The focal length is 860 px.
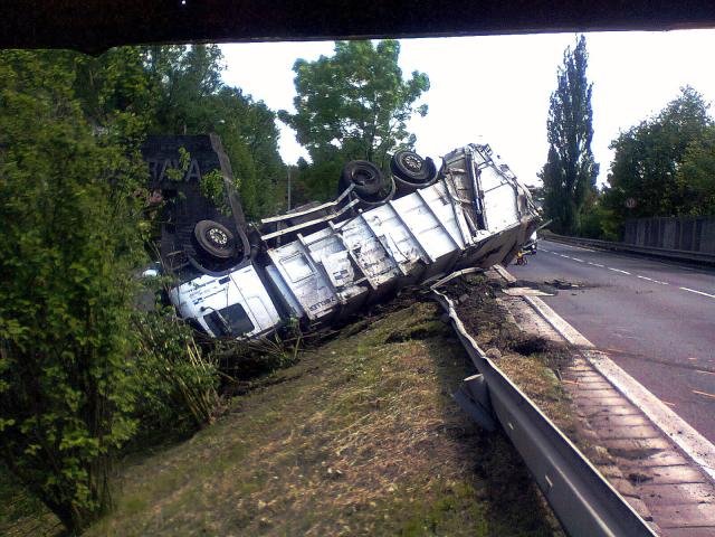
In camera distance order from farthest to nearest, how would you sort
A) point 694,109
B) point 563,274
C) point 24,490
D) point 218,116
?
1. point 694,109
2. point 218,116
3. point 563,274
4. point 24,490

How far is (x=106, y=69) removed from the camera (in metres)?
7.41

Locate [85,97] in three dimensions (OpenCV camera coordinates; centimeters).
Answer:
(-276, -173, 871)

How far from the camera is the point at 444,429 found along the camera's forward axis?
6480 millimetres

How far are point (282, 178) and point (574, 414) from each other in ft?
140

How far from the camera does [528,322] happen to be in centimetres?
1163

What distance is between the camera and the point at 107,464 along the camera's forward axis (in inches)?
300

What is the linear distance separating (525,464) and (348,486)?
5.33ft

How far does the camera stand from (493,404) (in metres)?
5.98

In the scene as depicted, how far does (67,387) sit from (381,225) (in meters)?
9.20

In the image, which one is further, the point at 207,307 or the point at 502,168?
the point at 502,168

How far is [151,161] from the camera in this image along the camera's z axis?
13.0 meters

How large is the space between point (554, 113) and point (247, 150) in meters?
47.7

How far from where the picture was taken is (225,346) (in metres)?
13.1

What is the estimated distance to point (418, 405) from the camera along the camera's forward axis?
730cm

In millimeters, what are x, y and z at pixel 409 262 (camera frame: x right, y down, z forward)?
(923, -109, 15281)

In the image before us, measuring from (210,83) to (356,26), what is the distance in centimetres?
2959

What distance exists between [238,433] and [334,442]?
2533 millimetres

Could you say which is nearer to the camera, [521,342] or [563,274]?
[521,342]

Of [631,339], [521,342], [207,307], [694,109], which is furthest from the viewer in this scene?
[694,109]

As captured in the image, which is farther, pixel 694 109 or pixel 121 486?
pixel 694 109

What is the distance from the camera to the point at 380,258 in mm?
15125

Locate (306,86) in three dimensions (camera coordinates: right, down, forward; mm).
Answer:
(-1991, -7112, 33688)
